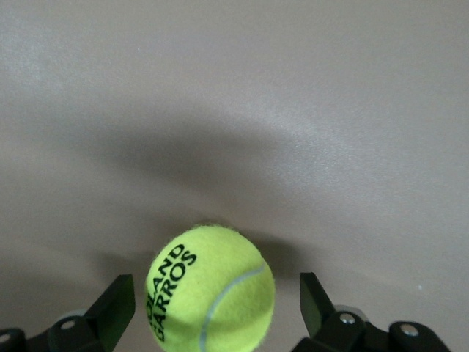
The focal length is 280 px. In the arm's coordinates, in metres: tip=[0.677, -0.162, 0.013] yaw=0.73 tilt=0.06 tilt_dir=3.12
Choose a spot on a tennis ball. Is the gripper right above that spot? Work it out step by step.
Tennis ball: pixel (210, 287)
Spot straight below the gripper: (217, 280)
Error right in the picture ~ 0.001 m
Error up in the picture ~ 0.015 m, ignoring height (the point only appears below the landing spot because of the viewpoint)
Picture right, in the arm's axes = (cos(yaw), sin(yaw)) = (cos(0.73), sin(0.73)) = (0.745, 0.667)
Picture up, in the arm's axes = (-sin(yaw), cos(yaw)) = (-0.667, 0.745)
Move = error right * picture right + error up * picture up = 0.001 * (0.745, 0.667) + 0.015 * (-0.667, 0.745) = (-0.009, 0.012) m
Target = tip + move = (0.677, -0.162) + (-0.009, 0.012) = (0.668, -0.150) m
Length of the move = sqrt((-0.009)**2 + 0.012**2) = 0.015 m
Lined up (within 0.02 m)? 0.015 < 0.02, so yes
